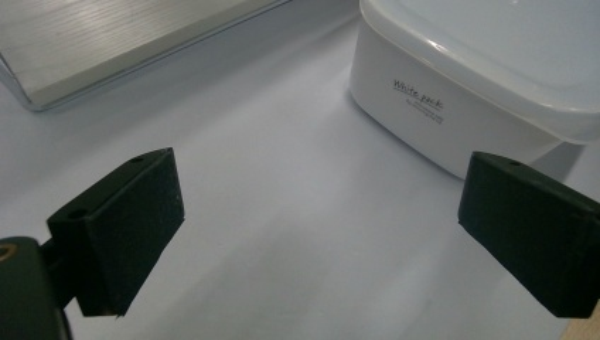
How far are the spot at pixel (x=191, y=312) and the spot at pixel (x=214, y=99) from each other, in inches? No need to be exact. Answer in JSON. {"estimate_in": 5}
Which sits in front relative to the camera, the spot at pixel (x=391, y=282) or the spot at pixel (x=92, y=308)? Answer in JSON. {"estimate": "spot at pixel (x=92, y=308)"}
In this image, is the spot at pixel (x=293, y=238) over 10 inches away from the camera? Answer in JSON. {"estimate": false}
